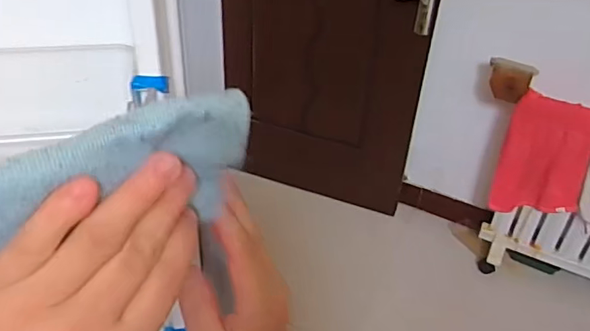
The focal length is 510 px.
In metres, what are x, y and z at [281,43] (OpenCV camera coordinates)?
(-0.052, -0.486, 2.005)

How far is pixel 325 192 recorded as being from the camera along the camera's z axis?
7.554ft

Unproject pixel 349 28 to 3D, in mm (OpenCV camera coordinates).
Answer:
(195, -491, 1799)

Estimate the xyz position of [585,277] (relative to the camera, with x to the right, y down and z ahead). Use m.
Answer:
(1.075, 0.412, 1.926)

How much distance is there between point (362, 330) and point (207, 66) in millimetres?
1944

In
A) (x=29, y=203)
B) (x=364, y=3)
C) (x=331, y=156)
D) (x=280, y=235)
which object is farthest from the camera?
(x=280, y=235)

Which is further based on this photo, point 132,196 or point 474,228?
point 474,228

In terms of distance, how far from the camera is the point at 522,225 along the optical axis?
75.81 inches

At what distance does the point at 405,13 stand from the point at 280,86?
645mm

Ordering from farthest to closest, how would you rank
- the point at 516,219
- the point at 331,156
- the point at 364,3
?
1. the point at 331,156
2. the point at 516,219
3. the point at 364,3

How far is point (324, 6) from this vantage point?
5.980 feet

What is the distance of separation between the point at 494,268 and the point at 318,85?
39.10 inches

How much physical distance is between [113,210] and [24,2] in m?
0.230

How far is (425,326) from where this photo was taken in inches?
79.66

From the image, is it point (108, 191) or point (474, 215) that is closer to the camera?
point (108, 191)

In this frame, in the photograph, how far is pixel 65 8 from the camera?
371 mm

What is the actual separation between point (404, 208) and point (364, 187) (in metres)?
0.197

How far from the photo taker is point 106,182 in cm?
22.2

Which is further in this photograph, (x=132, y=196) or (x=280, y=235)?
(x=280, y=235)

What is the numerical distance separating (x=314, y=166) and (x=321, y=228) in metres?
0.285

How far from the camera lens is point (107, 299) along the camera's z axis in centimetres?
21.7

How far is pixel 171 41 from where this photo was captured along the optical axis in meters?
0.318

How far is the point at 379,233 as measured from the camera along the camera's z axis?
218.4 centimetres
